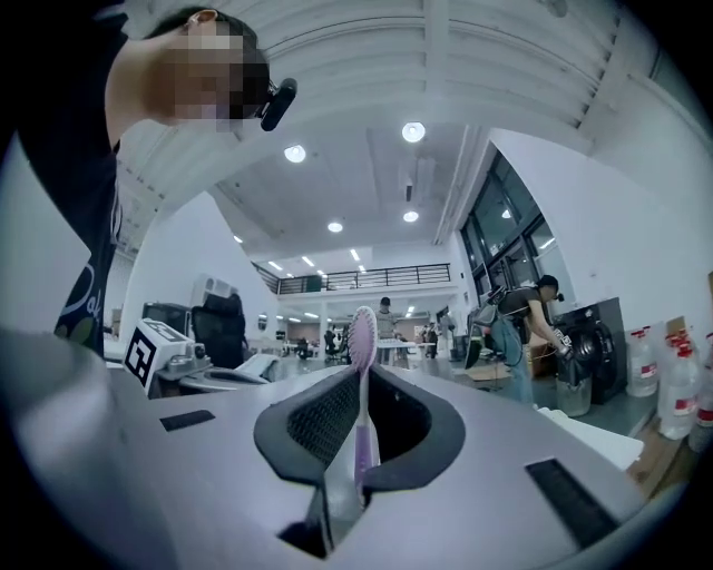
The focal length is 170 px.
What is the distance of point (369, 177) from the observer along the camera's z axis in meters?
4.83

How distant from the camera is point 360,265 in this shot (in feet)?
24.47

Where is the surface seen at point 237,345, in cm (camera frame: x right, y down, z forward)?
(-113.1, 56.7, 126.4)

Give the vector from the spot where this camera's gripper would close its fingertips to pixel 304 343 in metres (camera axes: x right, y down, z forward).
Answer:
(-2.476, 2.524, 6.623)

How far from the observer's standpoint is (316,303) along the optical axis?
6.80 metres

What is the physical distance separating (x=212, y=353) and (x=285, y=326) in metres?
7.33

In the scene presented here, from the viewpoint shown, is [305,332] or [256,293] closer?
[256,293]

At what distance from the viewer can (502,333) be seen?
3.893 feet

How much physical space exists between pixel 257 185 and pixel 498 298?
7015 millimetres

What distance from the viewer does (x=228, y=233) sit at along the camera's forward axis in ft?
10.83

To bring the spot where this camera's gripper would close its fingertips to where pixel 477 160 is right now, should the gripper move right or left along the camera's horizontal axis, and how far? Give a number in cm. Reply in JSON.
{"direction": "right", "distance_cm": 284.8}

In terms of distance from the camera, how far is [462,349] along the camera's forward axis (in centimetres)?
478.8

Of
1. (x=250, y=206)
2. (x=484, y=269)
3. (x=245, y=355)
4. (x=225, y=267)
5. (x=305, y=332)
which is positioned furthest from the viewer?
(x=305, y=332)

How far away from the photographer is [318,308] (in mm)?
7170

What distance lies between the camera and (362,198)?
5610 millimetres

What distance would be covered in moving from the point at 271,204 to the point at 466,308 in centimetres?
804.8

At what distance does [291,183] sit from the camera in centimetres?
490.9

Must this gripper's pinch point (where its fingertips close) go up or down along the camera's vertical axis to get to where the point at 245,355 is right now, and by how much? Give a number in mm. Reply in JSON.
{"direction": "down", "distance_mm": 653}

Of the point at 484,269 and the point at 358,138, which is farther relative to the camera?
the point at 484,269

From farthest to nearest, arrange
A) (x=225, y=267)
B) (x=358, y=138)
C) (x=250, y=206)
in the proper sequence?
(x=250, y=206) → (x=358, y=138) → (x=225, y=267)

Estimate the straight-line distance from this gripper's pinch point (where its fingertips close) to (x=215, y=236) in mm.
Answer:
4346

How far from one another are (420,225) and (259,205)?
651.0cm

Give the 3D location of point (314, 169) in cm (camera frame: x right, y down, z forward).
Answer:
(-149.7, -352.7, 453.7)

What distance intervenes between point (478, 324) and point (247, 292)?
4806mm

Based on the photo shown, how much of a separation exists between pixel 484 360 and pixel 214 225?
735.2 centimetres

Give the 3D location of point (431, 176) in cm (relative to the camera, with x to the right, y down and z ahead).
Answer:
(201.8, -314.2, 425.6)

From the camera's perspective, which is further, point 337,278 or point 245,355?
point 337,278
